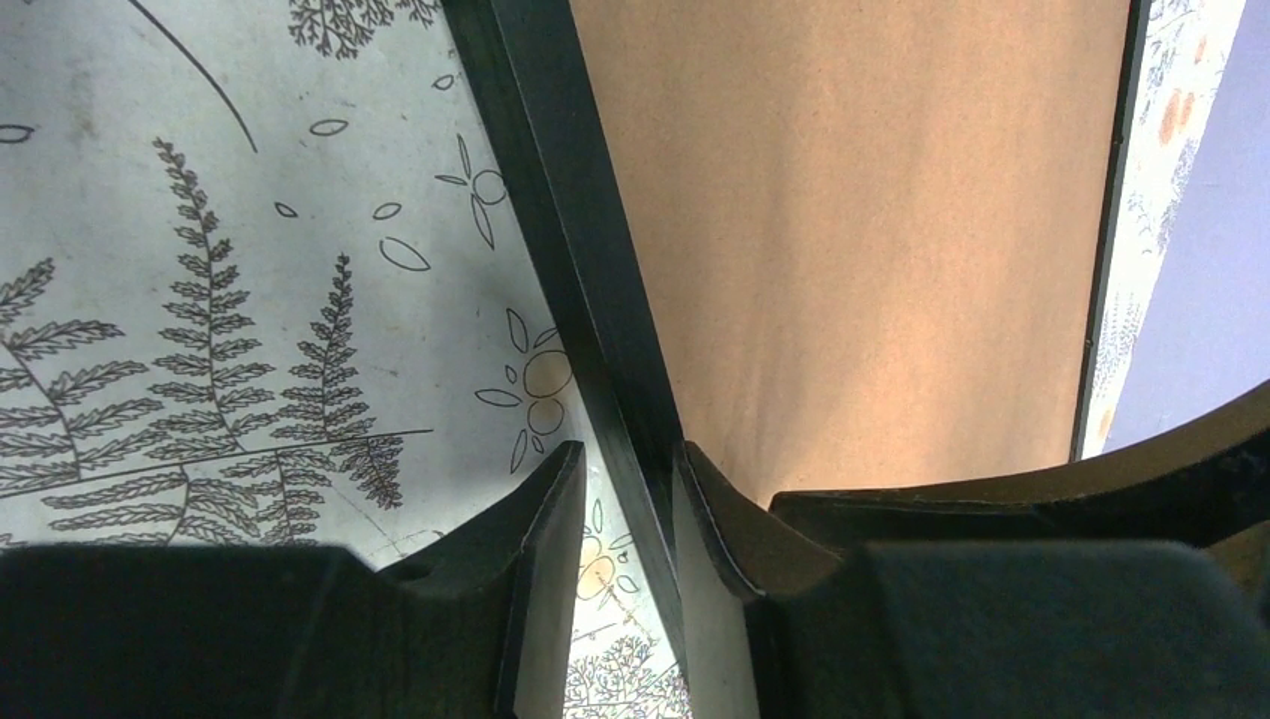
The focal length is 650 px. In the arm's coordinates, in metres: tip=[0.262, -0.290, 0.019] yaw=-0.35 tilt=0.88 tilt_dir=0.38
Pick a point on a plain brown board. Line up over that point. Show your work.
Plain brown board: at (857, 143)
Going straight down, the gripper lands at: (628, 447)
Offset right in the picture ≈ 0.088 m
Offset up in the picture ≈ 0.067 m
Picture right, in the arm's axes = (cos(yaw), sin(yaw)) = (cos(-0.35), sin(-0.35)) = (0.939, -0.343)
Picture up, in the arm's axes = (-sin(yaw), cos(yaw)) = (0.343, 0.939)
Move = offset right × picture right + offset up × picture up = 0.088 × (0.939, -0.343) + 0.067 × (0.343, 0.939) = (0.106, 0.033) m
Goal = tip + move = (0.262, -0.290) + (0.106, 0.033) = (0.368, -0.257) m
Length of the move = √(0.106² + 0.033²) = 0.111 m
Lined up before moving (within 0.02 m)? 0.111 ≥ 0.02, so no
